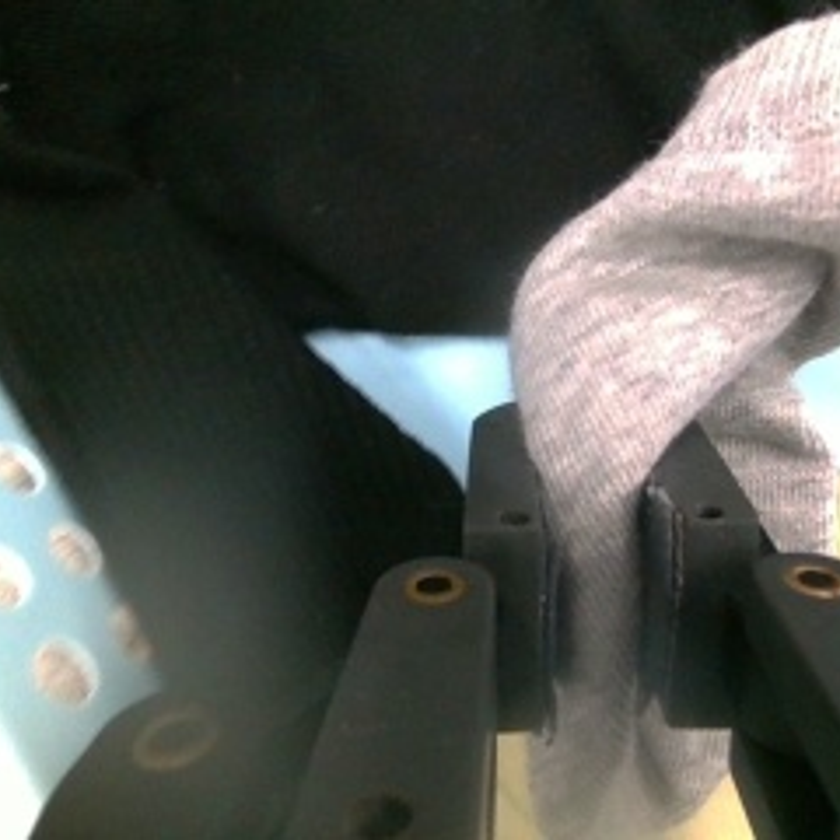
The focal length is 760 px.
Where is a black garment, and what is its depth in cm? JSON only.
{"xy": [208, 176], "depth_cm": 15.3}
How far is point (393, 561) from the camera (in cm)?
14.4
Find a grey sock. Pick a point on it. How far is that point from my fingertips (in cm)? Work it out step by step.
Where the fingertips would meet: at (569, 463), depth ≈ 11.2 cm
Grey sock: at (729, 267), depth ≈ 9.1 cm
Ahead = object depth - fingertip depth = 9.1 - 11.2 = -2.1 cm
Right of the fingertips ≈ 1.7 cm
Down from the fingertips ≈ -2.5 cm
Total distance = sqrt(ahead^2 + right^2 + down^2) = sqrt((-2.1)^2 + 1.7^2 + (-2.5)^2) = 3.7 cm
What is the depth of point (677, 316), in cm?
9.2
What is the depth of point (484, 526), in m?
0.08
